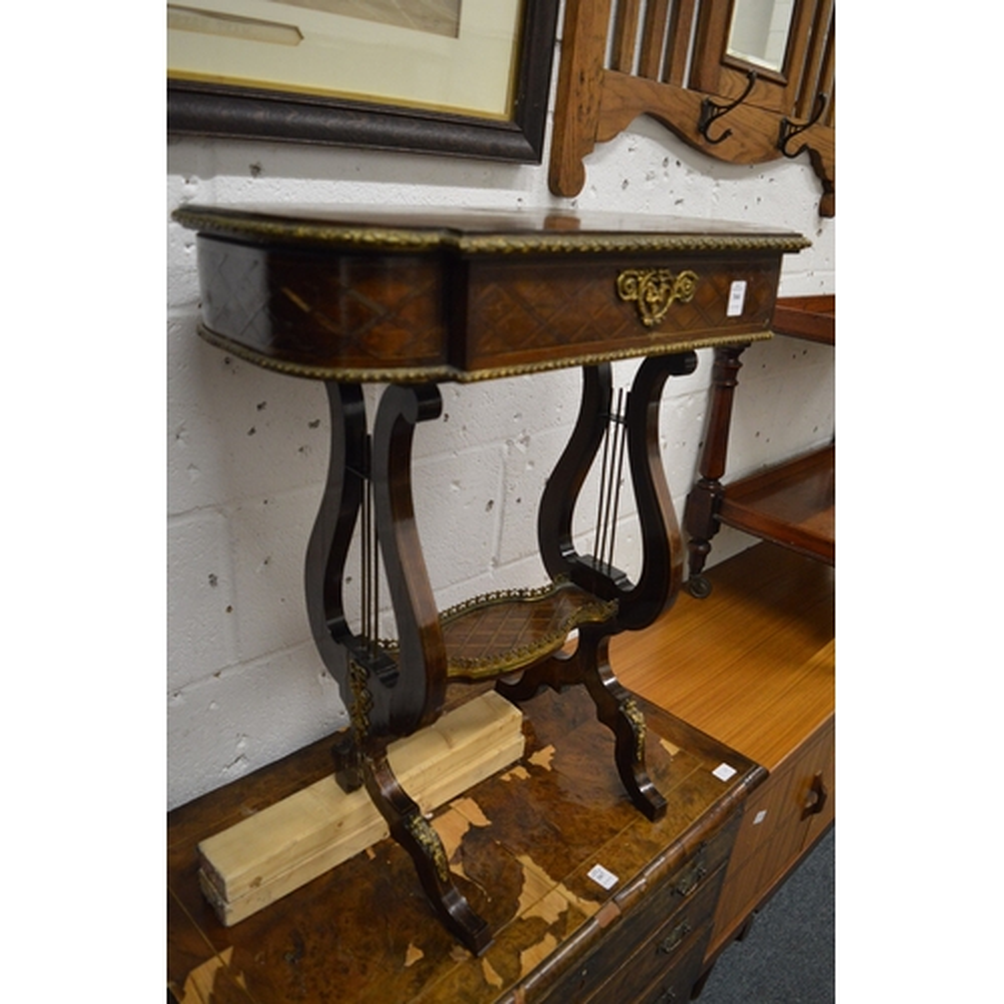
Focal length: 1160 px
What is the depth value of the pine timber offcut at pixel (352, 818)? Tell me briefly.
From the lens, the pine timber offcut at pixel (352, 818) is about 109.8 centimeters away.
